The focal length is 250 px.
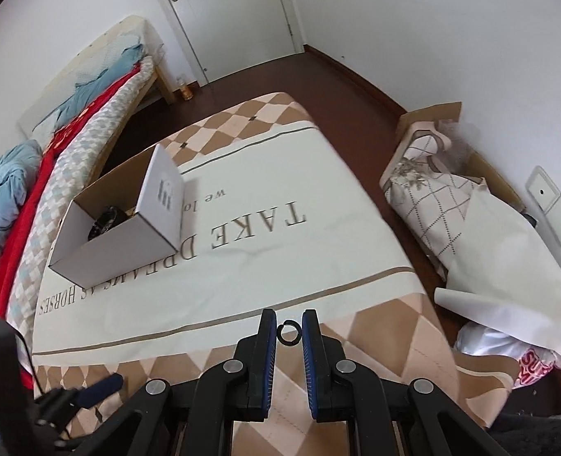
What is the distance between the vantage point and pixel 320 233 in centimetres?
22.6

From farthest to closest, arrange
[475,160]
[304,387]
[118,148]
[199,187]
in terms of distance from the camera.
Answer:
[118,148] → [475,160] → [199,187] → [304,387]

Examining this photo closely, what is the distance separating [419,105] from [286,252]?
3.014 feet

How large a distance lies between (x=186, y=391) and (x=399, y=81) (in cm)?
114.4

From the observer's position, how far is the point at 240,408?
0.189 feet

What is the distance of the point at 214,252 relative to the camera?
24.3 cm

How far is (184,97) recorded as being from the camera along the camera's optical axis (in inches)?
70.63

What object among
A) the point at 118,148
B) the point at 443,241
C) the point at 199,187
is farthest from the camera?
the point at 118,148

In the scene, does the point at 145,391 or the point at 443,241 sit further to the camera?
the point at 443,241

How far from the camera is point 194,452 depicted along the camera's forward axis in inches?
1.40

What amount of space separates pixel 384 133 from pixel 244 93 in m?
1.00

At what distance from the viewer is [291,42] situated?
1.74m

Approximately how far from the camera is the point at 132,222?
0.21 meters

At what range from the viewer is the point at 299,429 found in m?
0.14

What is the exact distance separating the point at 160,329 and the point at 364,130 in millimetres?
1075

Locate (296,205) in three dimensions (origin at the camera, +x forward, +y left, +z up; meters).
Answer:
(0.252, -0.016, 0.023)

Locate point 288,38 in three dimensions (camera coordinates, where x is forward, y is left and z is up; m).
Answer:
(1.709, -0.051, 1.614)

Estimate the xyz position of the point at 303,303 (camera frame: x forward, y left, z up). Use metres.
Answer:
(0.193, -0.018, -0.059)

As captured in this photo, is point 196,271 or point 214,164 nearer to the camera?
point 196,271

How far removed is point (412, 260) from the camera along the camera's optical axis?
1.963 ft

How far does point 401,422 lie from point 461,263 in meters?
0.49

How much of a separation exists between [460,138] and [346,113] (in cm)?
67.2
